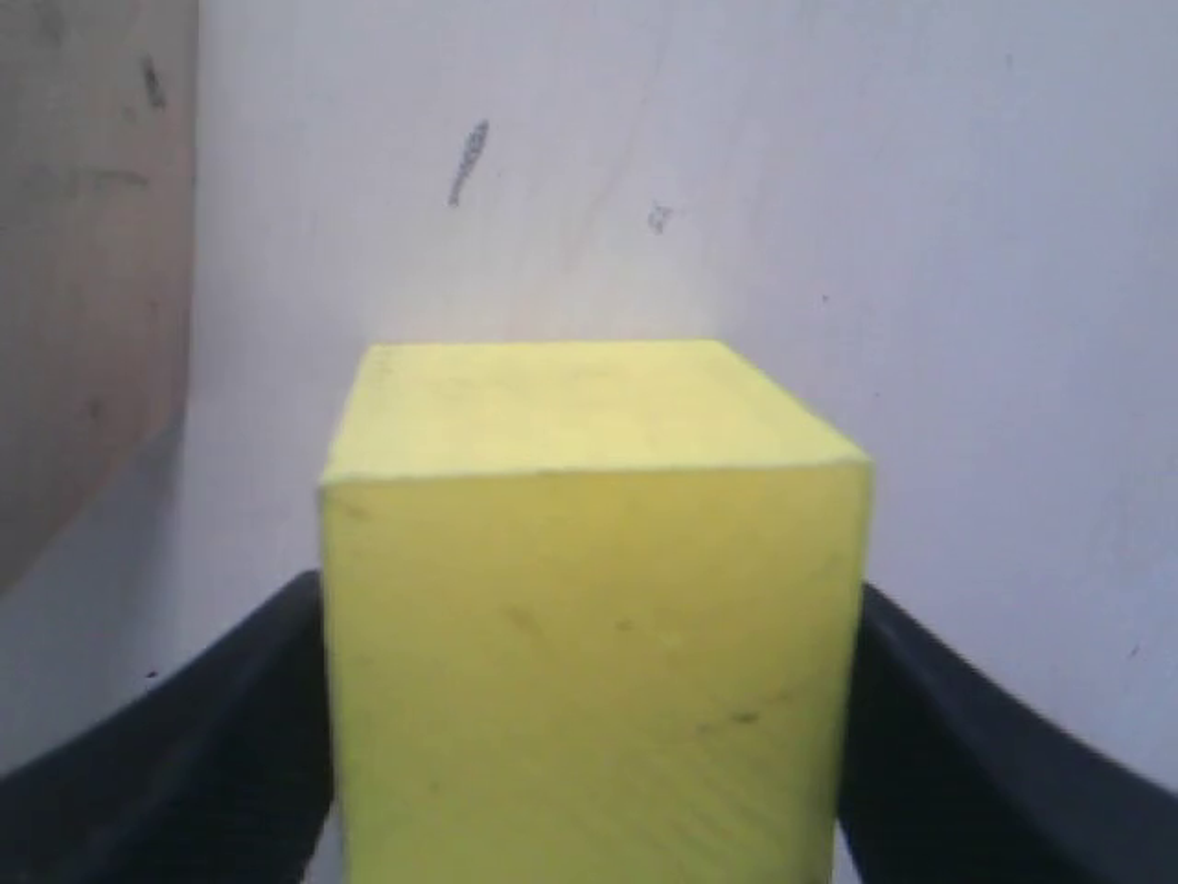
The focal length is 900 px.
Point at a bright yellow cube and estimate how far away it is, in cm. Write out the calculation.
Pixel: (595, 544)
Endpoints: (328, 612), (856, 612)
Span in the image = 856 - 328 = 528 px
Actual span: about 5.6 cm
Distance = focal length * actual span / span in the image = 900 * 5.6 / 528 = 9.5 cm
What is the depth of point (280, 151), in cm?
13.8
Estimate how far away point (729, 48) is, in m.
0.144
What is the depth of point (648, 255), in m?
0.151
